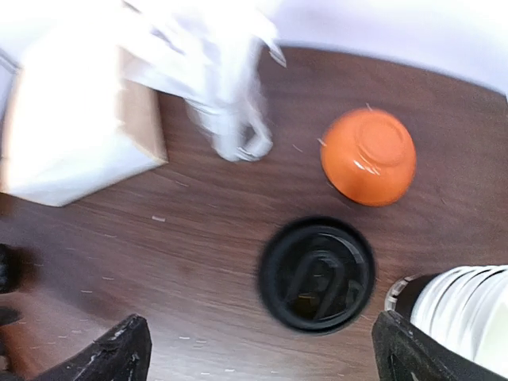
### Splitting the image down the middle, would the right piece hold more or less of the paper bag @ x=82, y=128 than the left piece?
less

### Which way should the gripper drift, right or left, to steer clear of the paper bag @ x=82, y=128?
right

